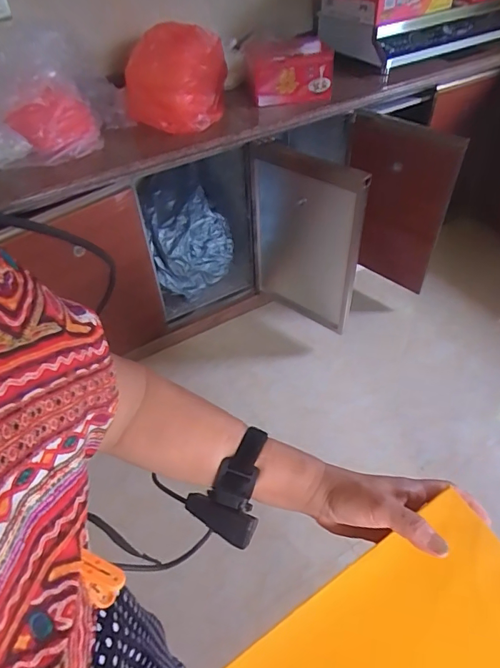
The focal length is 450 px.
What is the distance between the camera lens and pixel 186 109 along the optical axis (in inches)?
54.26

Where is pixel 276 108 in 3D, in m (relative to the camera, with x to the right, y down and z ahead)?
(0.118, -0.995, 1.967)

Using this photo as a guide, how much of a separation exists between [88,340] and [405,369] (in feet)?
5.18

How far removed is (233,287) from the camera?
6.460 ft

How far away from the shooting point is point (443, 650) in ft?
1.10

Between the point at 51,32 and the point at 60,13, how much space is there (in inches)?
3.73

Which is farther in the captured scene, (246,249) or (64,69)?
(246,249)

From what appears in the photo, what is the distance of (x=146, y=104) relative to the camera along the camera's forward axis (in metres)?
1.38

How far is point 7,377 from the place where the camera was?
216 mm

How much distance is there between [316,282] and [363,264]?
0.54m

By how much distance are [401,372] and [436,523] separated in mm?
1398

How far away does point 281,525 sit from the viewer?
1.23 metres

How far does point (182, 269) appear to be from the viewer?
1671 millimetres

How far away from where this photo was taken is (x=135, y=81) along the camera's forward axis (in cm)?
136.0

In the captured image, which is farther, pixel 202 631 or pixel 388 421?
pixel 388 421

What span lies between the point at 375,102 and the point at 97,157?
57.08 inches

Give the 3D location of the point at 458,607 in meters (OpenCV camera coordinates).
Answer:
(0.159, 0.207, 0.338)

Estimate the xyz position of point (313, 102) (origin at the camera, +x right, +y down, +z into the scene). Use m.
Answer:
(0.263, -0.950, 1.831)

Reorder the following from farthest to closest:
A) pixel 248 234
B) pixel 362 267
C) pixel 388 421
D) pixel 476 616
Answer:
pixel 362 267, pixel 248 234, pixel 388 421, pixel 476 616

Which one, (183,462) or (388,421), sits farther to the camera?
(388,421)

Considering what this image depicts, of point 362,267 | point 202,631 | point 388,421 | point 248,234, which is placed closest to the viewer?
point 202,631

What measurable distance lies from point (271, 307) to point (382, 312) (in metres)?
0.53

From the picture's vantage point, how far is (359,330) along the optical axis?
186.4cm
